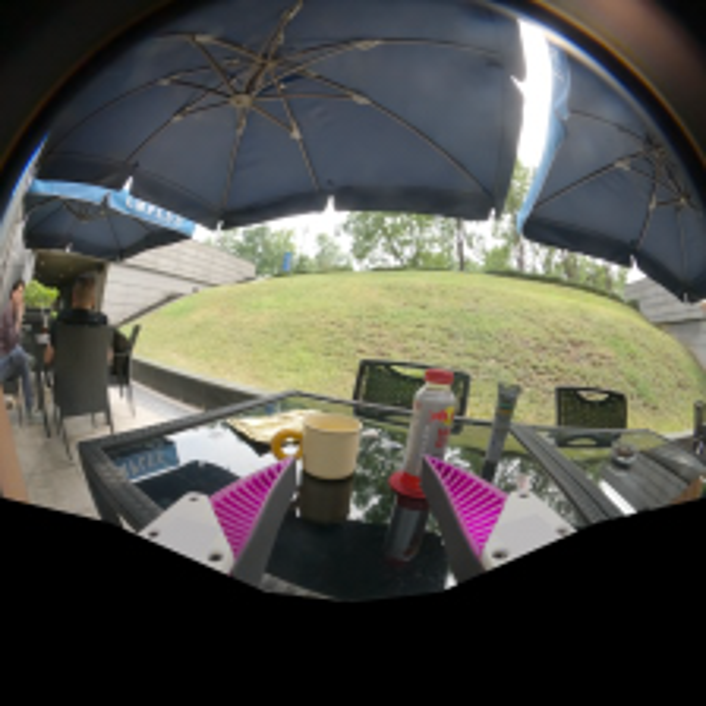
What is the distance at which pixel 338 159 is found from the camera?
5.260ft

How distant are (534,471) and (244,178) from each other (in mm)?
2565

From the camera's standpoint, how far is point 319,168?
172.1cm

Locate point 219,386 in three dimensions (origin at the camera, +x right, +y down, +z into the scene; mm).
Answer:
(-1448, 362, 2710)

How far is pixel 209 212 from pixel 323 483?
2.785 metres

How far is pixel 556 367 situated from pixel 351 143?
133.17 inches

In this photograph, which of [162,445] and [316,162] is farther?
[316,162]

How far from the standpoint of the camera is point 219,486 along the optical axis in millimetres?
303

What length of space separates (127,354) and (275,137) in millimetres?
2081

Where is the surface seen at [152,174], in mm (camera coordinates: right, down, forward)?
(-1724, -1524, 1453)

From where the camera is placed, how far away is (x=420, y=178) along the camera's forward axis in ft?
5.332

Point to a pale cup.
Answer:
[329, 461]

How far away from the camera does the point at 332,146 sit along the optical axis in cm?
148.4

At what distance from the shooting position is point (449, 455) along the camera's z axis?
20.57 inches

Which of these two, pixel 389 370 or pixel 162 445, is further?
pixel 389 370

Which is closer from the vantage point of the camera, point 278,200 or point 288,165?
point 288,165

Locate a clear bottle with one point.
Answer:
(423, 436)

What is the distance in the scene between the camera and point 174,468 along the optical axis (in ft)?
1.024

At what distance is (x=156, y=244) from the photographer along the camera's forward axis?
8.572ft
